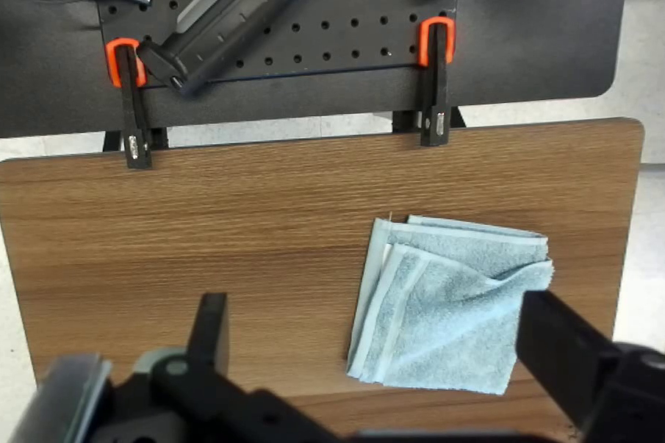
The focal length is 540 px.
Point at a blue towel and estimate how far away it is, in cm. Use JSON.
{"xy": [448, 318], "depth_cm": 54.4}
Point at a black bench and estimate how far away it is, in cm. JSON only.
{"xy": [286, 96], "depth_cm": 48.8}
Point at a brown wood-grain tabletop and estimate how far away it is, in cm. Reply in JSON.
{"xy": [168, 230], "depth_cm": 52.4}
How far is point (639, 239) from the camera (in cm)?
122.9
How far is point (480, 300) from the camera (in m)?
0.548
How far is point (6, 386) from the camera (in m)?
1.396
